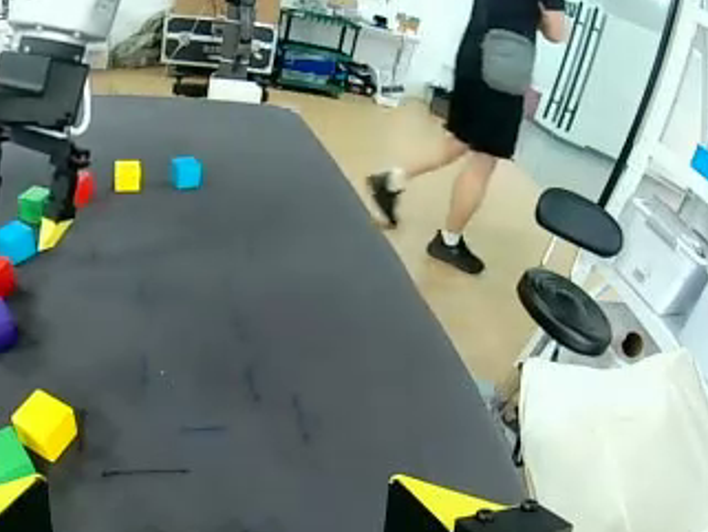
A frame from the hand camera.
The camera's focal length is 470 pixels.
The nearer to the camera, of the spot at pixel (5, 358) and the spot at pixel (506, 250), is the spot at pixel (5, 358).
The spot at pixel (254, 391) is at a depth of 13 inches.
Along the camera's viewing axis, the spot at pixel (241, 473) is 11 inches out.
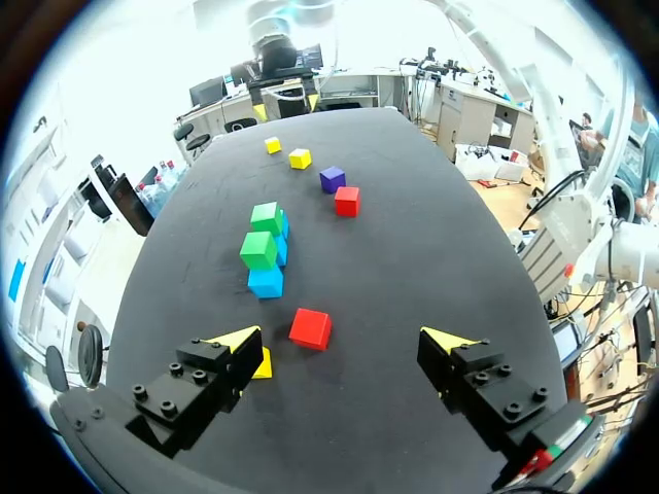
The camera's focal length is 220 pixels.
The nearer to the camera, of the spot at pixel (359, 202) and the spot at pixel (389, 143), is the spot at pixel (359, 202).
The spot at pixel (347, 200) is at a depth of 11 inches.
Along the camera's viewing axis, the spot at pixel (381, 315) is 9 inches out.
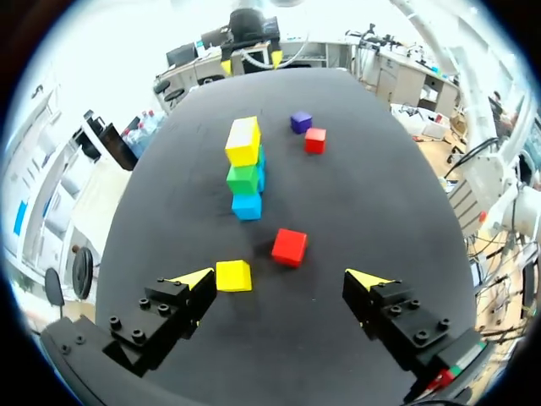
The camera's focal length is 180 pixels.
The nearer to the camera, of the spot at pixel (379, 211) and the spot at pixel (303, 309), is the spot at pixel (303, 309).
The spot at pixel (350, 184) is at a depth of 10 inches.
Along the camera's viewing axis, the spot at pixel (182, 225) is 9 inches out.
